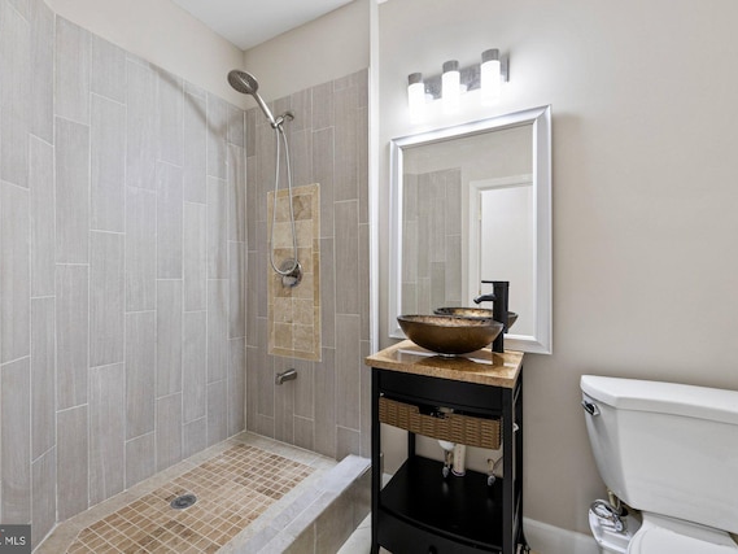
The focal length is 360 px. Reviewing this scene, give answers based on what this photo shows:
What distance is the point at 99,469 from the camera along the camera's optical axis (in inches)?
61.5

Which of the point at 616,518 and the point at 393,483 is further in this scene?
the point at 393,483

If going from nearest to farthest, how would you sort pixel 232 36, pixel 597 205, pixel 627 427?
pixel 627 427 < pixel 597 205 < pixel 232 36

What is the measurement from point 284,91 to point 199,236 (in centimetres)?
103

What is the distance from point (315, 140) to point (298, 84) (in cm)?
39

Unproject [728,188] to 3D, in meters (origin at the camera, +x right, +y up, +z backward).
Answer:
(1.20, 0.29, -1.23)

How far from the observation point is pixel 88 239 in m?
1.54

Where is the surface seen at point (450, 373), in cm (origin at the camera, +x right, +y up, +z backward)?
(27, -33, -122)

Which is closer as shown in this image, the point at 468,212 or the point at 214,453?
the point at 468,212

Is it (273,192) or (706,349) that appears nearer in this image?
(706,349)

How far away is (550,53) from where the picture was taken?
149 cm

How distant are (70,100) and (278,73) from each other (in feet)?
3.75

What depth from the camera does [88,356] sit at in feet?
5.06

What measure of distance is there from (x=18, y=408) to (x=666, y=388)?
7.30 feet

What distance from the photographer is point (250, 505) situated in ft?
5.20

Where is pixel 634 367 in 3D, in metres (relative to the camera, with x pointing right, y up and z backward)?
(0.98, -0.33, -1.35)

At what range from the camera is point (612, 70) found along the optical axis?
1.38m

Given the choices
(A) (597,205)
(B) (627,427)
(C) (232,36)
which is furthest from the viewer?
(C) (232,36)

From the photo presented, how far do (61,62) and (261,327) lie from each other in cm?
158

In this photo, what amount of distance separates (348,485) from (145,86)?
85.4 inches

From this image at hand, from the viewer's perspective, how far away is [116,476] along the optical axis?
1.62 metres

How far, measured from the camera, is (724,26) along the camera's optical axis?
1.24 metres

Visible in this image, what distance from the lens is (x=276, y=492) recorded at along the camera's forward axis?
1682mm
